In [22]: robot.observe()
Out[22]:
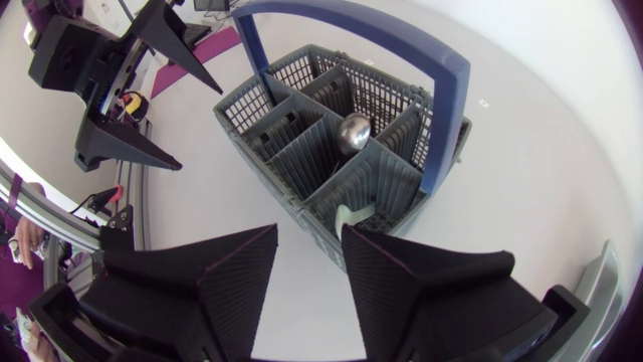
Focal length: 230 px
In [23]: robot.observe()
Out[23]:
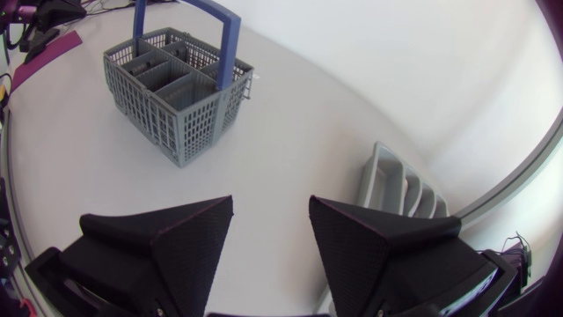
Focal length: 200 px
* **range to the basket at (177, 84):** 24 cm
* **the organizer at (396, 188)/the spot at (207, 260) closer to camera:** the spot at (207, 260)
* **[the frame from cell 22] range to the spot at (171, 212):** 32 cm
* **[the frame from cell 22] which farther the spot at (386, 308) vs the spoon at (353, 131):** the spoon at (353, 131)
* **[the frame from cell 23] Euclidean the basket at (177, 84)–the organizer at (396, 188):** 43 cm
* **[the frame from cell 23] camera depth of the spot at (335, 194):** 34 cm
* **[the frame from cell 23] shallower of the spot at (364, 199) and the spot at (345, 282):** the spot at (345, 282)
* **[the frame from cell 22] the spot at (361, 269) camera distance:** 10 cm
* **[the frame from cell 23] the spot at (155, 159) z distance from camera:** 27 cm
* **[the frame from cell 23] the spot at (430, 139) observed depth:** 56 cm
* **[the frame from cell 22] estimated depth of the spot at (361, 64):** 22 cm
